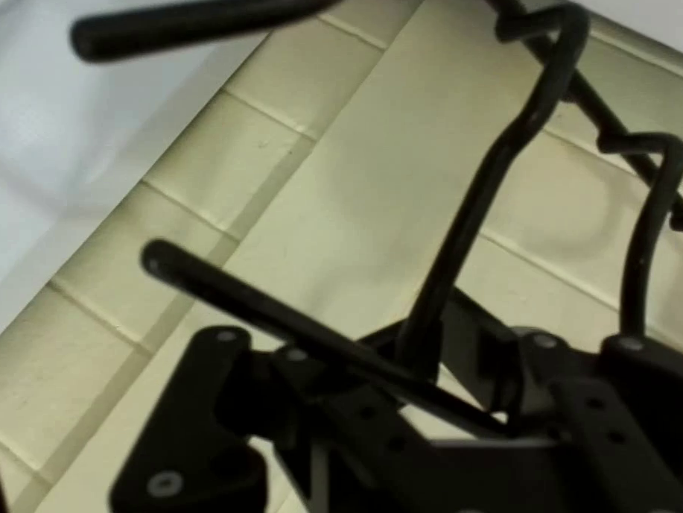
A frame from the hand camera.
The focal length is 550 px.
### Give me the range from the camera to pixel (535, 414).
a: 20.5 cm b: 41.6 cm c: 10.1 cm
c

### In this picture, how far from the camera is pixel (59, 101)?
a: 61.9 cm b: 30.1 cm
b

### What is the direct line distance between pixel (669, 253) and pixel (369, 420)?
a: 29.2 cm b: 18.7 cm
a

